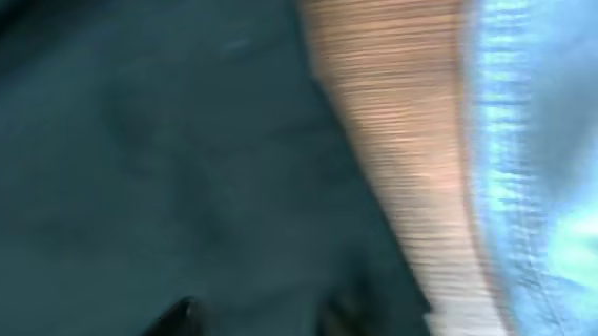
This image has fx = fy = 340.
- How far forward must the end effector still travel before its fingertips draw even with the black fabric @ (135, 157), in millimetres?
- 94mm
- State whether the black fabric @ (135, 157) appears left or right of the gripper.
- left
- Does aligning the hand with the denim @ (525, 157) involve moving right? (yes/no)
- yes
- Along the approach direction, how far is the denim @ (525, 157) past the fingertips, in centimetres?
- 6.9cm
